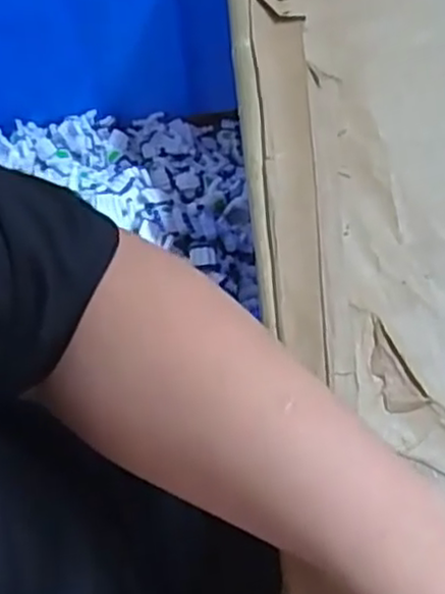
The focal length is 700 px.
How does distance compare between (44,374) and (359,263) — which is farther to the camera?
(359,263)

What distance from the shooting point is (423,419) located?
370 mm

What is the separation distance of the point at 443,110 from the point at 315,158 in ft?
0.342

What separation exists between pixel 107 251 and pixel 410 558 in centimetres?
18.4

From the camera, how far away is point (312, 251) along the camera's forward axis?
1.391 feet

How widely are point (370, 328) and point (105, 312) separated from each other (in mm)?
160

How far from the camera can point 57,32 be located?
0.827 metres

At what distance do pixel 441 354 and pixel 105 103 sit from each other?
2.167 feet

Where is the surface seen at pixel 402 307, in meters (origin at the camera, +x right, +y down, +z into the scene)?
(0.107, 0.006, 0.400)

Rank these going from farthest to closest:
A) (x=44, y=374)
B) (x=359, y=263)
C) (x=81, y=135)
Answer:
(x=81, y=135) → (x=359, y=263) → (x=44, y=374)

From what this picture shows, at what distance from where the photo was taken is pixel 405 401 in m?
0.376

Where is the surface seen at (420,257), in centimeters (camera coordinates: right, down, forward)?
(12.2, -2.5, 41.7)

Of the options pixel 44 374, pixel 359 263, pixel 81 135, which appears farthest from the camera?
pixel 81 135

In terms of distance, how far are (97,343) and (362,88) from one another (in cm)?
28.3

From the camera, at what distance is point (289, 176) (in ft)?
1.483

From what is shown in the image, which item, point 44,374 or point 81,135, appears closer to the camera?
point 44,374

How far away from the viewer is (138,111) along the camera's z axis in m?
0.924

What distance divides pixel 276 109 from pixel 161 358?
0.239 metres

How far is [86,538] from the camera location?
0.387 metres

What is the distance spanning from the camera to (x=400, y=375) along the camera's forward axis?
38.3 centimetres

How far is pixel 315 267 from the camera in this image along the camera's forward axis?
1.379 feet

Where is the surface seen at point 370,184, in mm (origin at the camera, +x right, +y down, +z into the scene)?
(98, -74, 448)
